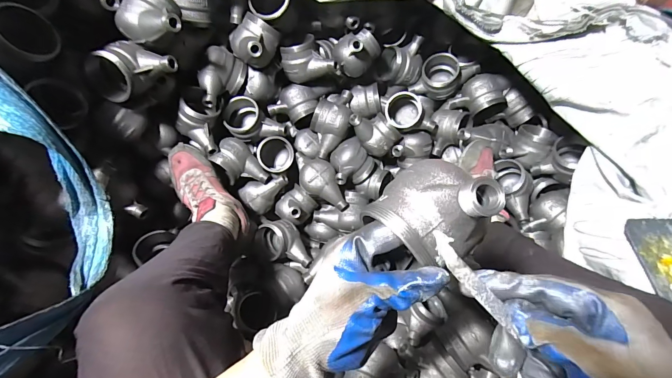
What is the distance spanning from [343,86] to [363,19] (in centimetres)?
14.7

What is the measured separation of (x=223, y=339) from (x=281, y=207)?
467 millimetres

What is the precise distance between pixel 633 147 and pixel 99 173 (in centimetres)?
78.5

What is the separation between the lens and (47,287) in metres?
0.524

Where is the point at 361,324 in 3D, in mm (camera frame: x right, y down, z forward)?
(17, 89, 223)

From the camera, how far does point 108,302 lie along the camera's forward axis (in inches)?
11.42

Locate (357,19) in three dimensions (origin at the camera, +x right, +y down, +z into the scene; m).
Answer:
(0.041, -0.326, 0.648)

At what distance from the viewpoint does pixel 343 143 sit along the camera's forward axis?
0.762m

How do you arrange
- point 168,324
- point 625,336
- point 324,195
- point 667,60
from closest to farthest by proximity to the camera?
point 625,336
point 168,324
point 667,60
point 324,195

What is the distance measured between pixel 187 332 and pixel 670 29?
2.243ft

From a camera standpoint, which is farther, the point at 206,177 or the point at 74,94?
the point at 206,177

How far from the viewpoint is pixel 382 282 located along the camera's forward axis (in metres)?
0.229

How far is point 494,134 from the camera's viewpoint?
0.702 metres

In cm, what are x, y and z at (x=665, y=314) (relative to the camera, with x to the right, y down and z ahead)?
(33.6, 12.8, 34.4)

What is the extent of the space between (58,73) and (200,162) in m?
0.243

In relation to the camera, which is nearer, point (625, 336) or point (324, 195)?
point (625, 336)

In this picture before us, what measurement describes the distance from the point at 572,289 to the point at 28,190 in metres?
0.663

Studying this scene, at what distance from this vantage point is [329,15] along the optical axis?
0.675 m

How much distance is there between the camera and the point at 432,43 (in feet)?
2.510

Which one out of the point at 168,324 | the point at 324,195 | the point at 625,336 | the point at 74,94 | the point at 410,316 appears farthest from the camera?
the point at 324,195

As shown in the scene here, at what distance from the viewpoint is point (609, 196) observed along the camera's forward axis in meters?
0.489

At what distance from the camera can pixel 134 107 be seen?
1.849 ft

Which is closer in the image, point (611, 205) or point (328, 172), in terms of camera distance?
point (611, 205)
